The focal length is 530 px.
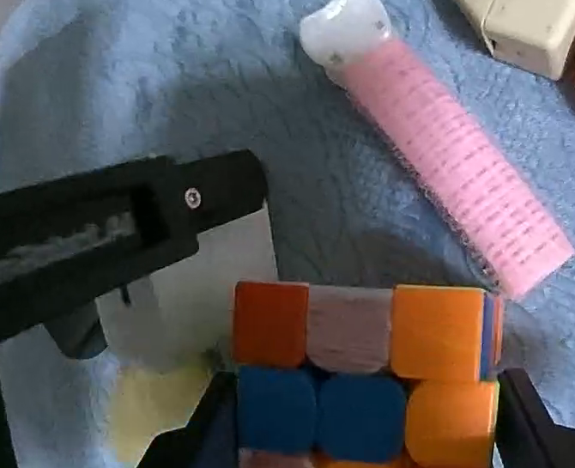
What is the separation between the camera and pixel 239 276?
0.157 meters

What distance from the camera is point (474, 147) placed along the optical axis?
129mm

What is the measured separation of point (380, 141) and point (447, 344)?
0.083 meters

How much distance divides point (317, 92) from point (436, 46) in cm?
4.3

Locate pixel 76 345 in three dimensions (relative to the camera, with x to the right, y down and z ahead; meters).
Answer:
(-0.088, 0.045, 0.203)

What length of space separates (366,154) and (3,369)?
23.6 cm

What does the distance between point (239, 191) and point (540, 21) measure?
0.095m

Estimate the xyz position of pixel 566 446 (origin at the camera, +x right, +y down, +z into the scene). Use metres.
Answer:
(0.048, 0.038, 0.079)

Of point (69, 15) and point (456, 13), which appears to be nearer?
point (456, 13)

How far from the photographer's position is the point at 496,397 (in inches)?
3.76

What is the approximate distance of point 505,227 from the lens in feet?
0.403

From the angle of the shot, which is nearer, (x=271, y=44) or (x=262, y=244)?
(x=262, y=244)

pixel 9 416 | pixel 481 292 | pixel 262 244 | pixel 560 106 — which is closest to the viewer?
pixel 481 292

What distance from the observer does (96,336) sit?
7.93 inches

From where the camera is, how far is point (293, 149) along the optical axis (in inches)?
7.08

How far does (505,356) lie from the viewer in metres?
0.138

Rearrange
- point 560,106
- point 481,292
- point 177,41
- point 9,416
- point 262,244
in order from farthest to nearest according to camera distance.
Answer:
point 9,416 → point 177,41 → point 262,244 → point 560,106 → point 481,292

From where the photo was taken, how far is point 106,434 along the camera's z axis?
21.4 centimetres

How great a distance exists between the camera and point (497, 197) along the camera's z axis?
0.409ft

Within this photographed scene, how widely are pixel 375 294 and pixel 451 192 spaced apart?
4.2 cm

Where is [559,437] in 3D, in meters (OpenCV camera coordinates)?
(0.048, 0.037, 0.082)

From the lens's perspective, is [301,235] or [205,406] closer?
[205,406]
